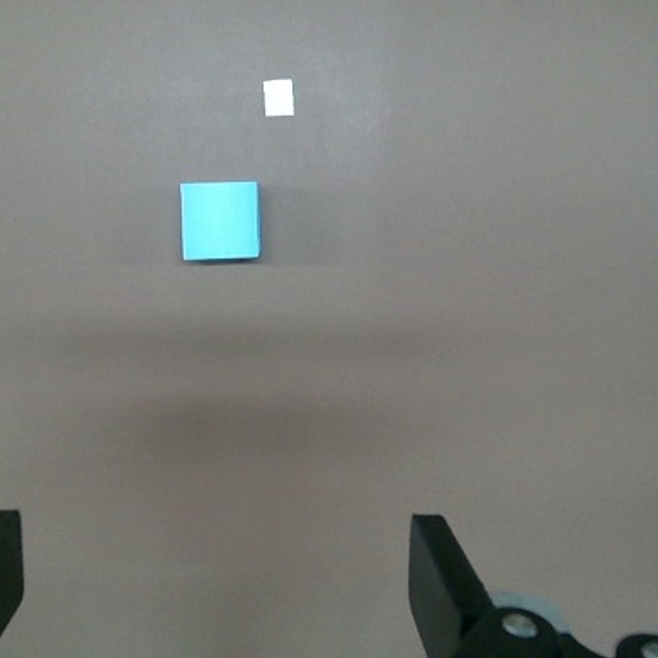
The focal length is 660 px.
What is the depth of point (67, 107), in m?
0.568
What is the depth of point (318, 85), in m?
0.564
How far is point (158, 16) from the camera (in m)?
0.557
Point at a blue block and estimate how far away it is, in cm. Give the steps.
Location: (218, 220)
Opposite edges: (181, 221), (260, 221)
Size in pixels = 260 - 181 = 79 px
Actual size ≈ 6.4 cm
Depth = focal length * actual size / size in pixels = 660 * 6.4 / 79 = 53.5 cm
